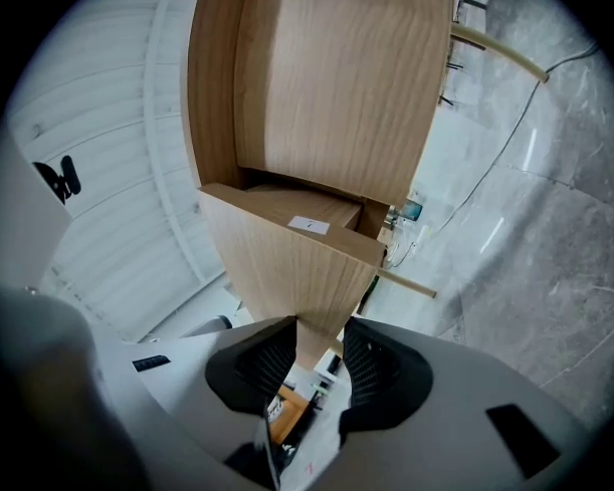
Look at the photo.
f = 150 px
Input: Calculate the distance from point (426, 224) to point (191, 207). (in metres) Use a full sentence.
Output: In the real scene, point (426, 224) and point (191, 207) are separated by 3.03 m, point to point.
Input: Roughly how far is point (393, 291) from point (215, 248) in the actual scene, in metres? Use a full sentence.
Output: The segment joining point (393, 291) and point (215, 248) has a length of 3.05 m.
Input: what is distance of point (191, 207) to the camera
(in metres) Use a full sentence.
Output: Seen from the camera, point (191, 207) lies at a depth of 2.08 m.
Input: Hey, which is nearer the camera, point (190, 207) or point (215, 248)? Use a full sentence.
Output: Checking point (190, 207) against point (215, 248), the one with less depth is point (190, 207).
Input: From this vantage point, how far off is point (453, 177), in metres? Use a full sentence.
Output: The range from the camera to point (453, 177) is 0.68 m.
